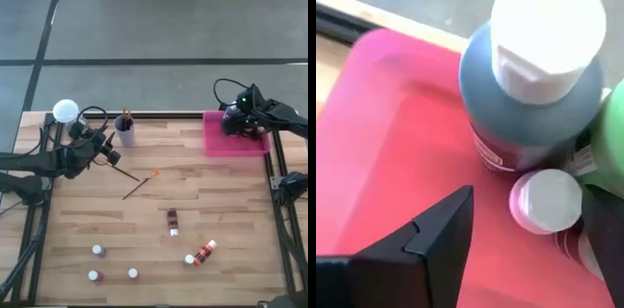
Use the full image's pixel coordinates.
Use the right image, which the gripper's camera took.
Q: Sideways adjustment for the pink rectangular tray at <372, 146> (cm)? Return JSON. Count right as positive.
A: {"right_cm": -11.8}
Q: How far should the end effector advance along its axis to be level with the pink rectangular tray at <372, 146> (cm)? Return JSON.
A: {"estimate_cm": 11.0}
